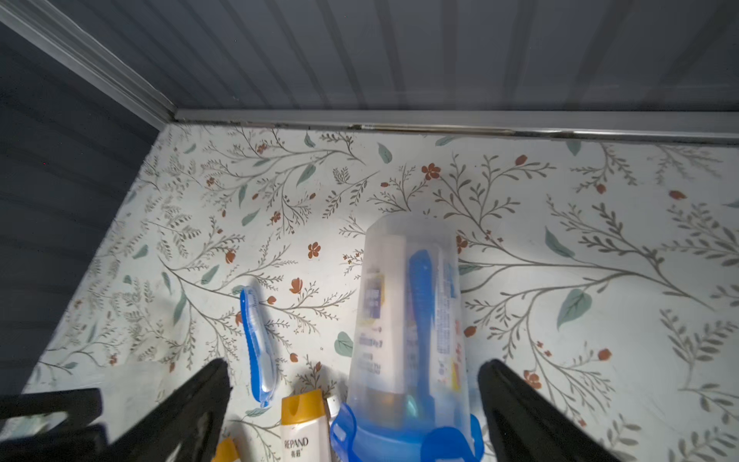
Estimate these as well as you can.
[request] Want to know: the blue lid or the white bottle at column 304, row 429, nearer the gripper tips?
[reply] blue lid
